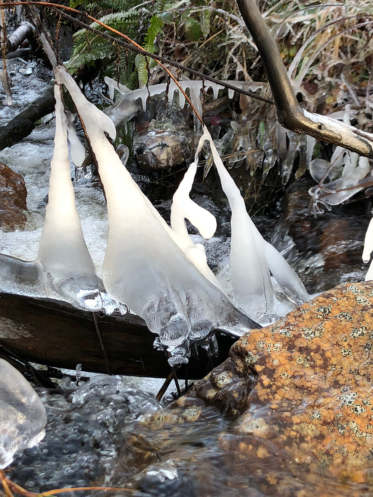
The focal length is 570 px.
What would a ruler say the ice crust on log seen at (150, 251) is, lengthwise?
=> 33.0 cm
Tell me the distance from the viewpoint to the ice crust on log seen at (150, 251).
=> 62.4 cm
